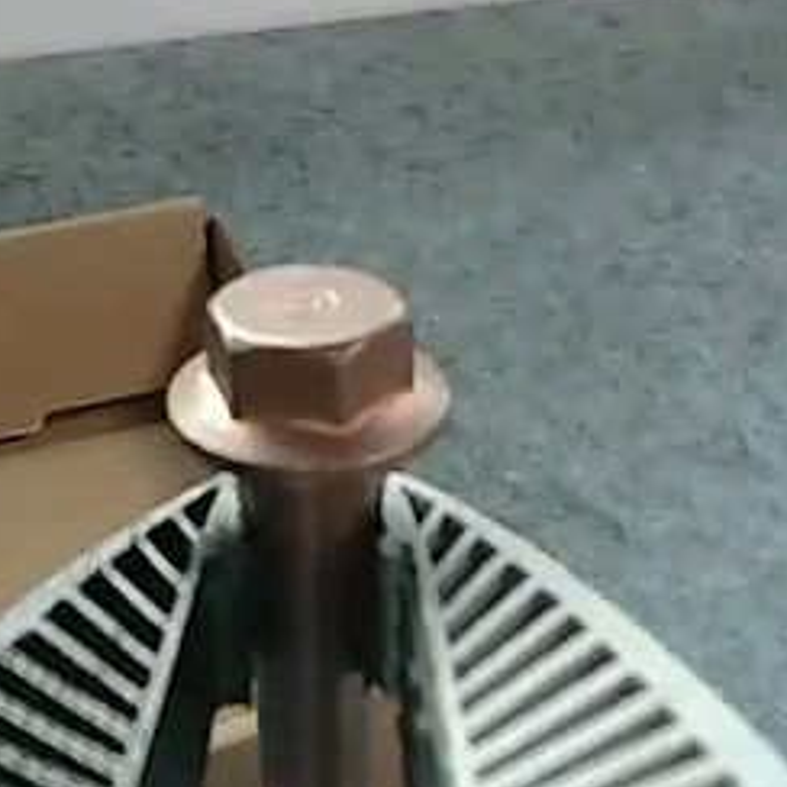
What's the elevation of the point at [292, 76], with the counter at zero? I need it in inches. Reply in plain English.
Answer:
It's 0.0 in up.
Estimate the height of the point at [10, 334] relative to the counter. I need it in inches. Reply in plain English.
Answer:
Its height is 1.2 in.
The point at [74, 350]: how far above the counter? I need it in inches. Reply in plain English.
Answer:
Its height is 0.9 in.
